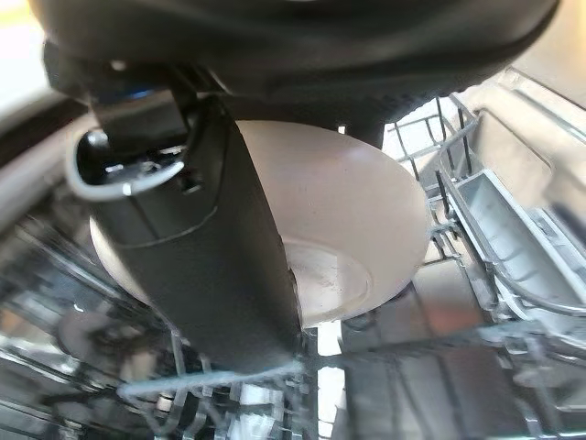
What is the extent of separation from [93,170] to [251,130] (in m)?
0.050

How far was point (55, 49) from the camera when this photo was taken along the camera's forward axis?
41 mm

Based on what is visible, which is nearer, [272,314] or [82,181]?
[82,181]

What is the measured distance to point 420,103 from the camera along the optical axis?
63mm

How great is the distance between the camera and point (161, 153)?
4.5 cm

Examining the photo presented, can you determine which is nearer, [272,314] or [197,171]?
[197,171]

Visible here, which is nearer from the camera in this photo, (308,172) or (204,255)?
(204,255)

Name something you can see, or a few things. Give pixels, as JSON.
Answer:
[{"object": "grey plastic holder", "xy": [513, 238]}]

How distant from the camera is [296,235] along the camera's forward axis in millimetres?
97

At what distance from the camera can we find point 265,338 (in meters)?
0.085

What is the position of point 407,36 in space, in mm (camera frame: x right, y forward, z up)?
(20, 47, 33)

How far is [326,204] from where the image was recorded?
9.7 centimetres

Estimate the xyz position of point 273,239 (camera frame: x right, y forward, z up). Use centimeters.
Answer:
(-0.5, 7.3, -0.3)

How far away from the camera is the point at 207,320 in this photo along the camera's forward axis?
6.6 centimetres

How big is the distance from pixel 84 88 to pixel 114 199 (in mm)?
18

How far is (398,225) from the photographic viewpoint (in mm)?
107

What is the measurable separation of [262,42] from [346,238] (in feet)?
0.242

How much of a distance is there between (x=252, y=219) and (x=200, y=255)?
0.045ft
